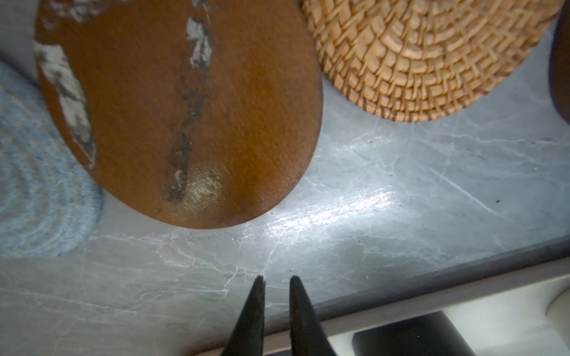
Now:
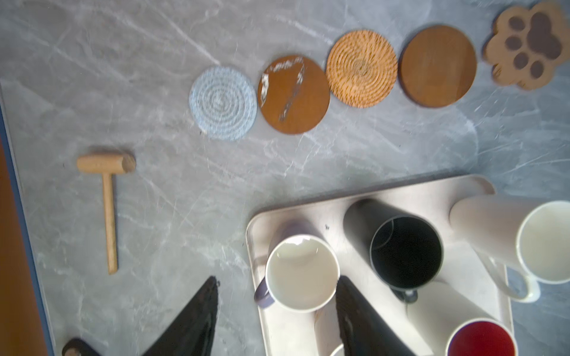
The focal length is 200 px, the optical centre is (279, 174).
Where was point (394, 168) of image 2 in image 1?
[469, 247]
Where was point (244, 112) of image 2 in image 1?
[50, 187]
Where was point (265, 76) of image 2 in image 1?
[50, 48]
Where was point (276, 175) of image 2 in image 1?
[205, 294]
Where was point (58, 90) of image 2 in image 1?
out of view
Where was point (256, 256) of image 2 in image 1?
out of view
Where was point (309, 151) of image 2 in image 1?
[273, 242]
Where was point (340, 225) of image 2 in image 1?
[347, 342]
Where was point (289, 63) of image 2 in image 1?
out of view
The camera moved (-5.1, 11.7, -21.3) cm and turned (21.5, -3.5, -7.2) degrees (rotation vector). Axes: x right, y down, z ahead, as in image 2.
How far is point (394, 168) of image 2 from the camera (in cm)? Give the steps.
Match in image 1: (469, 247)
Lens distortion: small
Corrected for the turn = (469, 247) rotated by (-21.5, 3.5, 7.2) degrees = (538, 400)
Disparity in y = 400 - 168 = 232 px
Pixels from centre = 400 - 174 = 226 px
Depth = (focal length × move down - pixels from centre × move ahead) / disparity = (200 × 11.7 - 226 × (-21.3)) / 232 = (2340 - (-4813.8)) / 232 = 7153.8 / 232 = 30.8 cm
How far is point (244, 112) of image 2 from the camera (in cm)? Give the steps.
Match in image 1: (50, 187)
Lens distortion: small
Corrected for the turn = (50, 187) rotated by (-21.5, 3.5, 7.2) degrees = (58, 234)
Disparity in x = 58 - 244 = -186 px
Pixels from centre = 58 - 279 = -221 px
Depth = (focal length × move right - pixels from centre × move ahead) / disparity = (200 × (-5.1) - (-221) × (-21.3)) / (-186) = (-1020 - 4707.3) / (-186) = -5727.3 / (-186) = 30.8 cm
